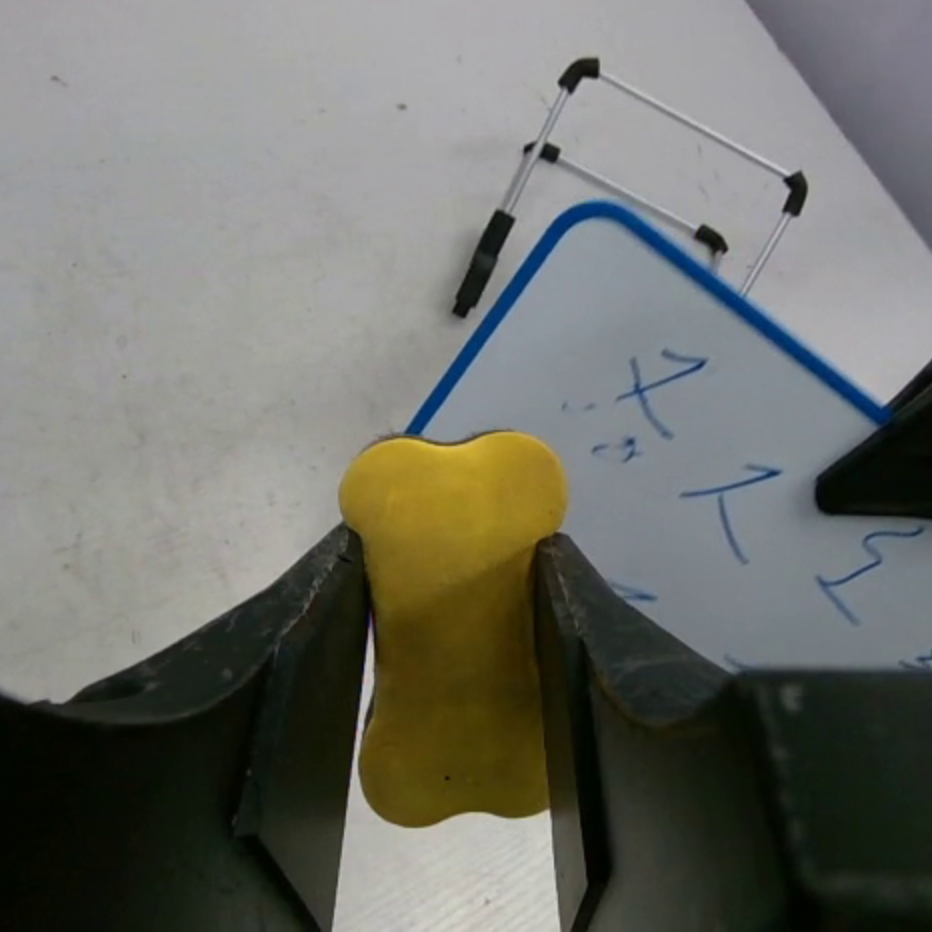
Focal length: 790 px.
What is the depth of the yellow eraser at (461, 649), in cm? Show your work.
Real size ≈ 6.8 cm
Edge pixels: (450, 445), (471, 813)
Size in the image = √((471 - 450)² + (813 - 445)²) = 369 px
Depth = focal length · real size / size in the image = 790 · 6.8 / 369 = 14.6 cm
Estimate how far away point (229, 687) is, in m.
0.075
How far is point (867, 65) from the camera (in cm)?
68.5
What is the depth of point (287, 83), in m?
0.502
